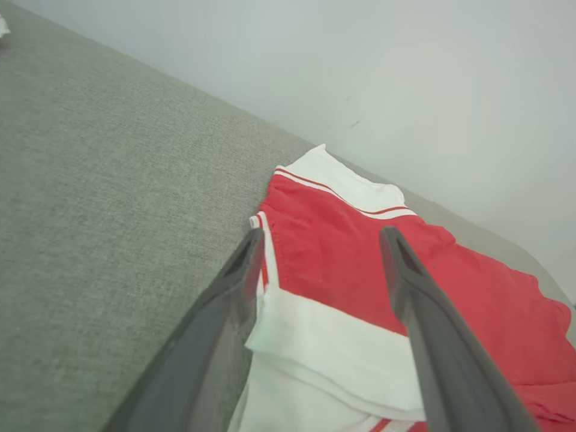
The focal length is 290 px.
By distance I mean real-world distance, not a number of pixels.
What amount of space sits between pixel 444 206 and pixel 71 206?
0.67m

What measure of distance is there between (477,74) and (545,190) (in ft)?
1.22

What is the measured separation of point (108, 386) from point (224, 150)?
18.1 centimetres

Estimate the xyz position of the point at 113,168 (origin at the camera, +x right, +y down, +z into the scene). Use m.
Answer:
(-0.101, -0.027, 0.182)

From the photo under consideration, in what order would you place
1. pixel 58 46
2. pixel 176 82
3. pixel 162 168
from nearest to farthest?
pixel 162 168, pixel 58 46, pixel 176 82

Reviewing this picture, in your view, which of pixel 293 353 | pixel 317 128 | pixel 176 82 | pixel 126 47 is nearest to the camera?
pixel 293 353

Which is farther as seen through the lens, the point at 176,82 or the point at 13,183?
the point at 176,82

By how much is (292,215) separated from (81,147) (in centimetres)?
13.6

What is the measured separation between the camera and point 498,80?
1.510 ft

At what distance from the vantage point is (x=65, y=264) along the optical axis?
13.4cm

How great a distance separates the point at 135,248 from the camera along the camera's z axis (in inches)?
6.04

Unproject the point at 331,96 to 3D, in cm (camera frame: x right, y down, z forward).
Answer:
(7.3, -19.6, 48.1)

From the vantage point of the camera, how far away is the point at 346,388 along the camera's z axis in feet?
0.45

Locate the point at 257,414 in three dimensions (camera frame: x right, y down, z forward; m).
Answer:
(-0.013, 0.086, 0.122)

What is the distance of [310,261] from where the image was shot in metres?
0.20

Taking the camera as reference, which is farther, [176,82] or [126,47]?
[126,47]

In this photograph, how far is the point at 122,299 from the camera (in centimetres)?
13.4

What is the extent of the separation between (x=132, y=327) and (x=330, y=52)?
17.59 inches

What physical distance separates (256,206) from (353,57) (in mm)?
349

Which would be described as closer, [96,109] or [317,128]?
[96,109]

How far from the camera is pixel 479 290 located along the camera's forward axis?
275 mm

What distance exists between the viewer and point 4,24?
0.701 feet

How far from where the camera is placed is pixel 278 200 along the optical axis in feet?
0.73
